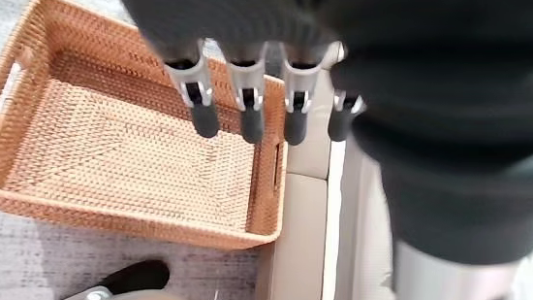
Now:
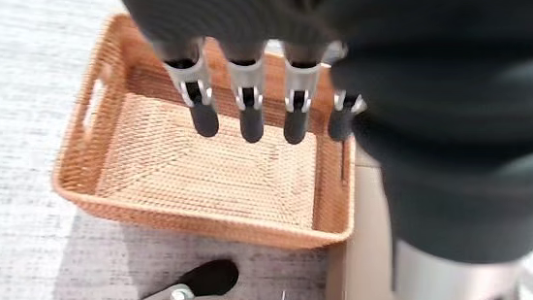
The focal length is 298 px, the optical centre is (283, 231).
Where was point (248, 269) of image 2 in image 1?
[180, 270]
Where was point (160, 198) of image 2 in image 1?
[82, 194]
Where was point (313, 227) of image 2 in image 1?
[246, 229]
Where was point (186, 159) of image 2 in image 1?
[115, 155]
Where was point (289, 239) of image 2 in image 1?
[222, 240]
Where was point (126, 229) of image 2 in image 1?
[41, 226]
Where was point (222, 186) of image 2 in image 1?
[153, 185]
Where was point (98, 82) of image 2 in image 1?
[16, 65]
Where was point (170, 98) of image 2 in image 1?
[100, 89]
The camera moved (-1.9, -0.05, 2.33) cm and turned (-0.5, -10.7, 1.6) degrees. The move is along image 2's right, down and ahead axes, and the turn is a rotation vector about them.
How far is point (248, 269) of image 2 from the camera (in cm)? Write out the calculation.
In image 1: (180, 270)
Lens distortion: small
Corrected for the turn = (180, 270) rotated by (0.5, 10.7, -1.6) degrees = (240, 268)
Parallax in x = 240 − 248 = -8 px, too small to triangulate
Depth by eye ≈ 63.3 cm
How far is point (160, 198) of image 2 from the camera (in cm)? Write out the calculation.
In image 1: (82, 194)
Lens distortion: small
Corrected for the turn = (82, 194) rotated by (0.5, 10.7, -1.6) degrees = (154, 199)
Parallax in x = 154 − 160 = -6 px, too small to triangulate
Depth by eye ≈ 49.1 cm
